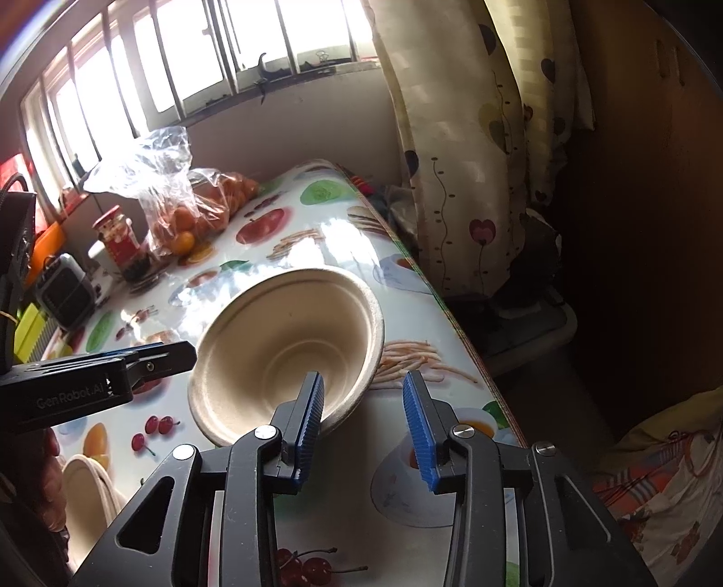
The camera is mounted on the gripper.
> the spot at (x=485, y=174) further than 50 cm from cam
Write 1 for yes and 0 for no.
0
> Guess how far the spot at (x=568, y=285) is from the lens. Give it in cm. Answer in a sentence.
The spot at (x=568, y=285) sits 63.5 cm from the camera.
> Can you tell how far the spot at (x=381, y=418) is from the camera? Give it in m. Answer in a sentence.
Measured from the camera, the spot at (x=381, y=418) is 0.160 m away.
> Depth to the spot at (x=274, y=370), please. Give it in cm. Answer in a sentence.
The spot at (x=274, y=370) is at a depth of 19.8 cm.
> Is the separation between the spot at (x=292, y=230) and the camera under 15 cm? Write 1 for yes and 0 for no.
0
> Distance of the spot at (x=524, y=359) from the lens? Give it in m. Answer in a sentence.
The estimated depth of the spot at (x=524, y=359) from the camera is 0.538 m.
